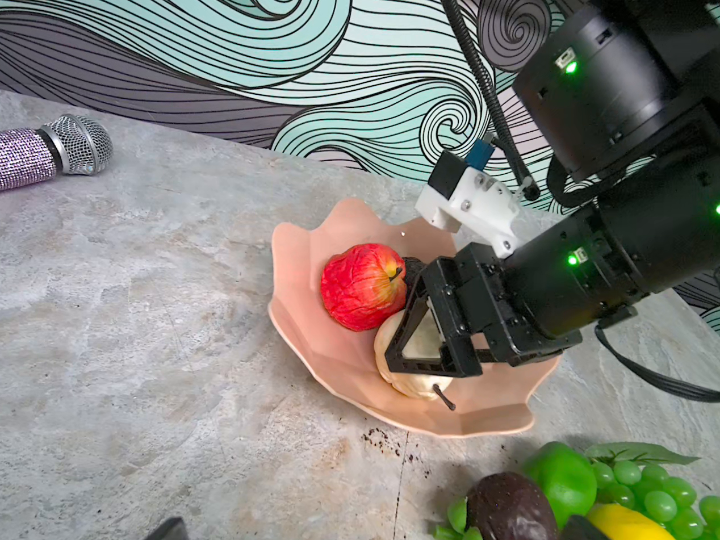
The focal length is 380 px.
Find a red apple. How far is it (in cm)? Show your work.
Location: (365, 273)
Opposite edges: (360, 244), (366, 329)
Size in the image = sqrt((366 - 360)**2 + (329 - 244)**2) = 85 px
True size ~ 6.7 cm
Distance from the camera = focal length * true size / size in the image = 380 * 6.7 / 85 = 30.0 cm
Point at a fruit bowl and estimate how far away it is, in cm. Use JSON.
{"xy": [334, 351], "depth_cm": 31.6}
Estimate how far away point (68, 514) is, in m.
0.204
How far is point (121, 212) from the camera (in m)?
0.367
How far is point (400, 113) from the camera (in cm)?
58.7
